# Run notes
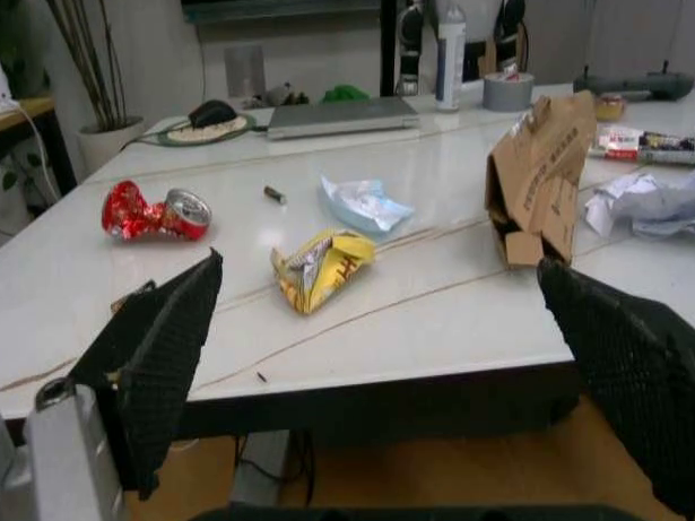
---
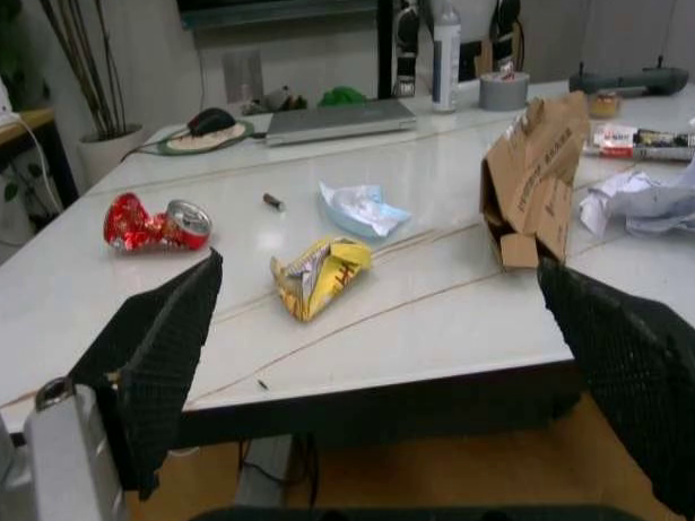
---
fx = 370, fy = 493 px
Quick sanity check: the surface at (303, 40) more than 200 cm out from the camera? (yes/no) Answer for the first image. Yes.
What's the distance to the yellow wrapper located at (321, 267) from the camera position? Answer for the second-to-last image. Close to 33.5 cm.
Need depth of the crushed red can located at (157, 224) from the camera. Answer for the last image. I'd say 44.6 cm.
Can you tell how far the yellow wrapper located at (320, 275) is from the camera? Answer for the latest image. 34.2 cm.
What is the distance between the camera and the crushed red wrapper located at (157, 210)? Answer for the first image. It's about 44.2 cm away.
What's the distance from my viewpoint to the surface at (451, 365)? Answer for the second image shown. 28.5 cm.
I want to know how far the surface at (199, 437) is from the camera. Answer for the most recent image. About 28.4 cm from the camera.
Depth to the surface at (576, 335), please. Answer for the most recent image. Around 10.8 cm.
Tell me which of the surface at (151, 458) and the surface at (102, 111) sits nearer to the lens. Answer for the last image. The surface at (151, 458) is closer.
